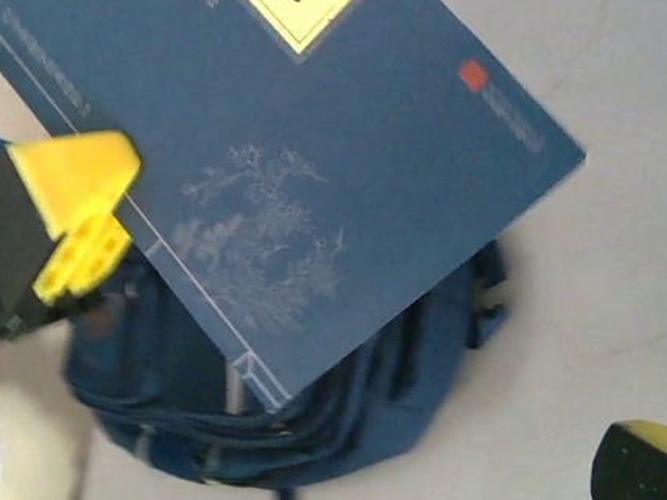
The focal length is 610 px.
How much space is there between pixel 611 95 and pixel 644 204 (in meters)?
0.076

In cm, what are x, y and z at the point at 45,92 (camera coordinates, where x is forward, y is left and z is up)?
(20.9, 10.3, 5.6)

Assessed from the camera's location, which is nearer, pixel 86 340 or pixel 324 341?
pixel 324 341

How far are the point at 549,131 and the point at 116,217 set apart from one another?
0.142 m

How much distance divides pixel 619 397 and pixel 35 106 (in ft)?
1.063

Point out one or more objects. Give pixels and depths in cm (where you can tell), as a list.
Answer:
- backpack [304,393]
- held book [289,120]: 18.5 cm

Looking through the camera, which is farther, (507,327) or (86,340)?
(86,340)

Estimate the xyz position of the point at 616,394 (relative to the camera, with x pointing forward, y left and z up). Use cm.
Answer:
(34.8, -15.4, -7.9)

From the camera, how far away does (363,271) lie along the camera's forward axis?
0.187m

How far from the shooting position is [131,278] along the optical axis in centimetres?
55.7

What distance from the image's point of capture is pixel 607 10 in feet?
1.330

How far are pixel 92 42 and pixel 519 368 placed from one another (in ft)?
1.014

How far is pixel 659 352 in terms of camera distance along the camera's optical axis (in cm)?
33.8

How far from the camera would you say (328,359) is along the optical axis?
195mm

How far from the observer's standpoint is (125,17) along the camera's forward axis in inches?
7.67

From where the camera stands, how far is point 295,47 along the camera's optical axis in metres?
0.180

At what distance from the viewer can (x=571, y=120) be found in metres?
0.405

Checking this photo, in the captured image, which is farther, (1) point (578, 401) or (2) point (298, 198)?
(1) point (578, 401)
